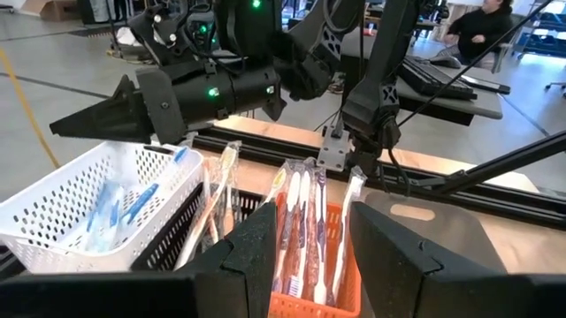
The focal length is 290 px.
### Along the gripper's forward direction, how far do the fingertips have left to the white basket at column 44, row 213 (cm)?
Ignoring sideways offset, the white basket is ahead of the fingertips along the approach axis by 18.6 centimetres.

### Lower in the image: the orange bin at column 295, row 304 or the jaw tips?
In the image, the orange bin at column 295, row 304 appears lower than the jaw tips.

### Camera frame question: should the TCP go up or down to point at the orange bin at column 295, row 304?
Judging by the wrist camera, the tool tip reaches alignment with the orange bin by moving down.

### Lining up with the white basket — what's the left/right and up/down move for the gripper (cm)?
Getting the TCP in line with the white basket takes 28.6 centimetres to the left and 11.0 centimetres down.

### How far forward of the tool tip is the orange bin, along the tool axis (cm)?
The orange bin lies ahead of the gripper tips, along the gripper axis, by 10.8 centimetres.

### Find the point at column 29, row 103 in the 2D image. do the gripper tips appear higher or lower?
In the 2D image, the gripper tips appear lower than the point at column 29, row 103.

